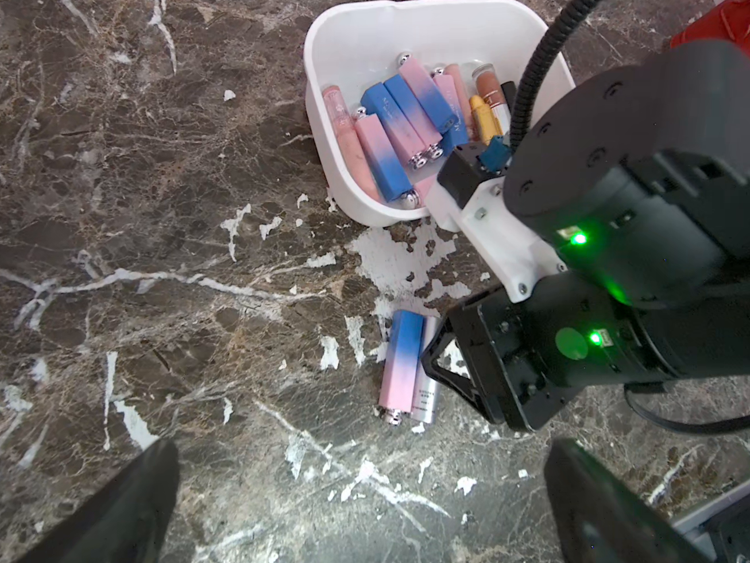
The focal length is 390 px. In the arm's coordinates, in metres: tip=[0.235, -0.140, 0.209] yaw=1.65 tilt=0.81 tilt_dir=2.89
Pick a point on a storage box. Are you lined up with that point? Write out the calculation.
Storage box: at (421, 10)
Where the gripper would land if it went straight down: (274, 395)
Gap right in the image ≈ 0.096 m
Gap up in the image ≈ 0.285 m
Image right, in the arm's axes = (cos(yaw), sin(yaw)) = (cos(1.65), sin(1.65)) = (-0.079, 0.997)
Image up, in the arm's axes = (-sin(yaw), cos(yaw)) = (-0.997, -0.079)
Move = gap right · image right + gap up · image up = 0.096 · (-0.079, 0.997) + 0.285 · (-0.997, -0.079) = (-0.292, 0.073) m
Target = tip + move = (0.235, -0.140) + (-0.292, 0.073) = (-0.057, -0.067) m
Length of the move = √((-0.292)² + 0.073²) = 0.301 m
Lined up (within 0.02 m)? 0.301 ≥ 0.02, so no
